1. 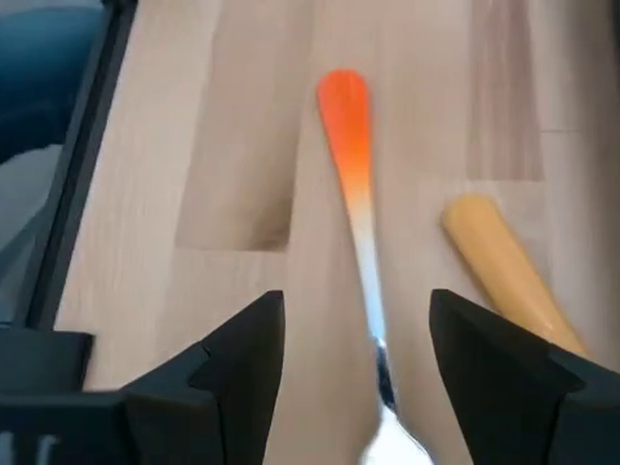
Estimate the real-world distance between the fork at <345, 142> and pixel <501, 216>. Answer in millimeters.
Roughly 66 mm
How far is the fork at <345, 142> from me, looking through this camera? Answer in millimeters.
Roughly 168 mm
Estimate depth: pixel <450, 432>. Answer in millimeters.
Roughly 132 mm
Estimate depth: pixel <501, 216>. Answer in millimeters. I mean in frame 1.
Roughly 148 mm
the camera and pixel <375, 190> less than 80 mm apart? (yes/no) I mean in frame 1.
No
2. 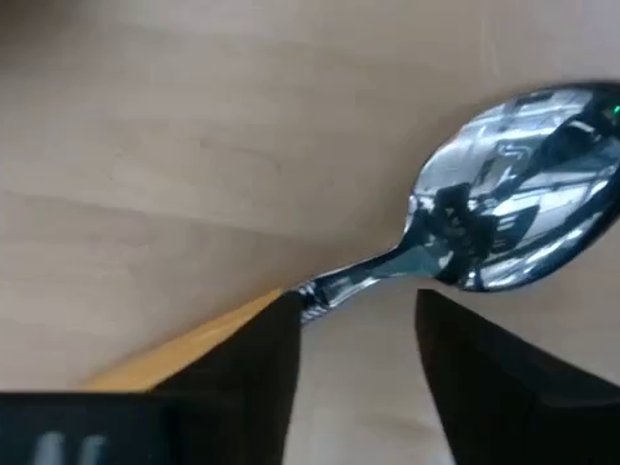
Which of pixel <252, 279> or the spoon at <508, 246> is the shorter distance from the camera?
The spoon at <508, 246>
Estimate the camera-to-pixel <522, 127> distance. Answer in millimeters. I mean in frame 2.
Roughly 91 mm
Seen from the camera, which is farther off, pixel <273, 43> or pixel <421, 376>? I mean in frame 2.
Pixel <421, 376>
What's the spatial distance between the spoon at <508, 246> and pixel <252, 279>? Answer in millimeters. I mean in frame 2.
Roughly 67 mm
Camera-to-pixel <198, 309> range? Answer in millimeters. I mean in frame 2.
Roughly 123 mm
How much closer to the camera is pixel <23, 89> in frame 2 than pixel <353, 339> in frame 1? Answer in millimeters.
43 mm
